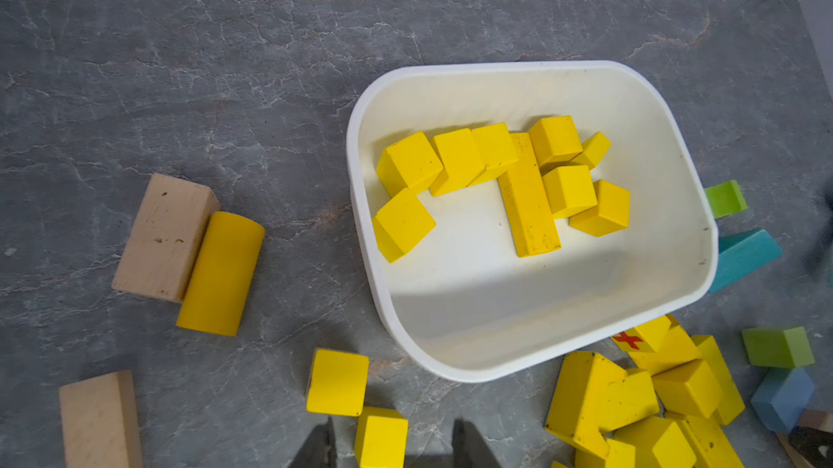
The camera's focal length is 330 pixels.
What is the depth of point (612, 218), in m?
0.245
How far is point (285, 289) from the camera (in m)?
0.205
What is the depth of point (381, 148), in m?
0.221
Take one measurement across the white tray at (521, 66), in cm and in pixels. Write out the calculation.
Actual size ≈ 16.3 cm
Edges: (474, 64), (576, 349)
Size in the image = √((576 − 474)² + (349 − 64)²) = 303 px
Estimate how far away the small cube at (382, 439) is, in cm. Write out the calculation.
Actual size ≈ 2.8 cm
Edges: (356, 436), (406, 442)
Size in the image = √((406 − 356)² + (442 − 436)²) = 50 px
Depth = focal length × actual size ÷ size in the image = 330 × 2.8 ÷ 50 = 18.5 cm
